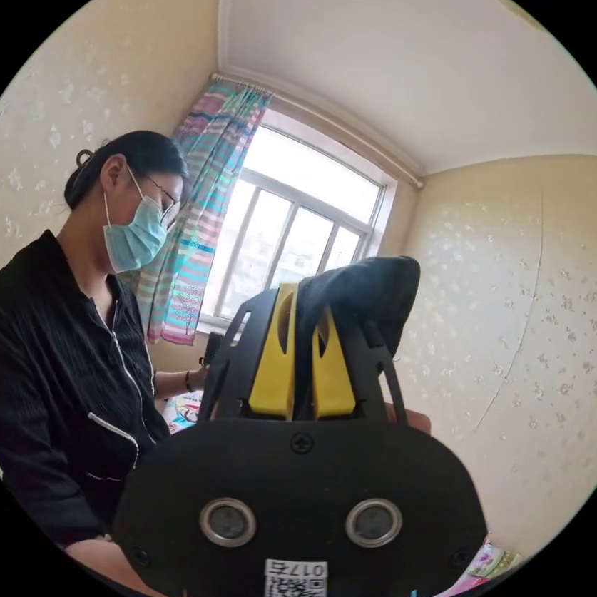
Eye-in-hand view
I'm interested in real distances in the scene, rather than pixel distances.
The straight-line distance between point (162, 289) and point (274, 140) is 221 cm.
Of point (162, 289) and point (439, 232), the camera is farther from point (439, 232).
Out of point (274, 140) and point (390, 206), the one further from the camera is point (390, 206).
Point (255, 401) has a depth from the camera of 6 cm.
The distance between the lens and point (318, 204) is 241 cm.
